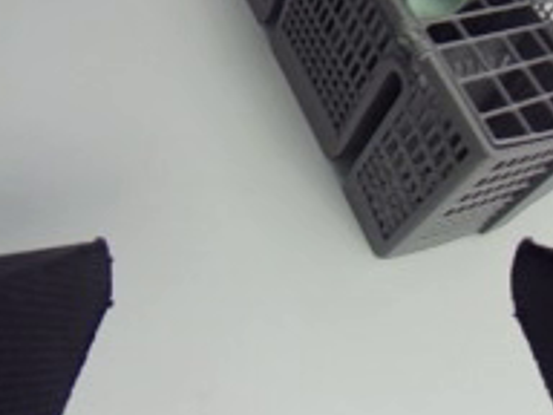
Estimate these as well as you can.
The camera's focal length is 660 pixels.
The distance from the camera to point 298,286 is 12.8 inches.
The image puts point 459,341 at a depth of 13.0 inches.
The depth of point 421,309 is 13.1 inches.
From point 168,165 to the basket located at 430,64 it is 5.9 inches.
